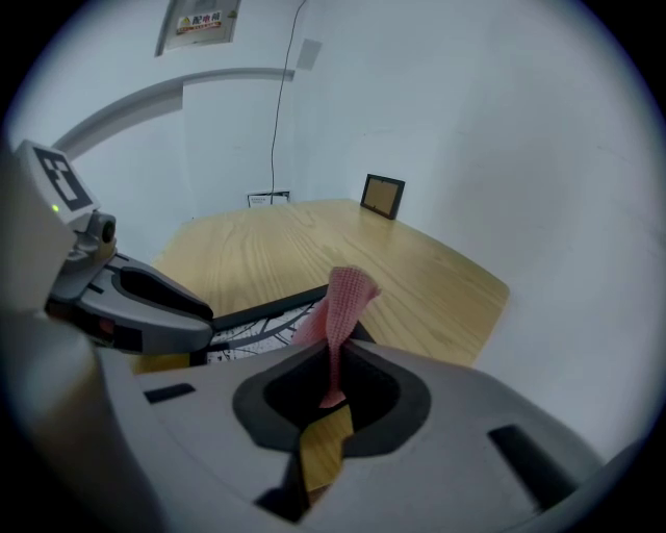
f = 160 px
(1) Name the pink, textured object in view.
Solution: It is a piece of cloth.
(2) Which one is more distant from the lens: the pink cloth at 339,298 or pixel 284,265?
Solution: Pixel 284,265.
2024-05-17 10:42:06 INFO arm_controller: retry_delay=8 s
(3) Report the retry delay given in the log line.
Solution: The retry delay is 8 s.
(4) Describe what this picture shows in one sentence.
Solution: A gripper holds a pink cloth near a wooden table with a dark-framed item on it, while another gripper is visible on the left.
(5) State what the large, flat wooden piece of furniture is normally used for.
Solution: Putting things on or working at
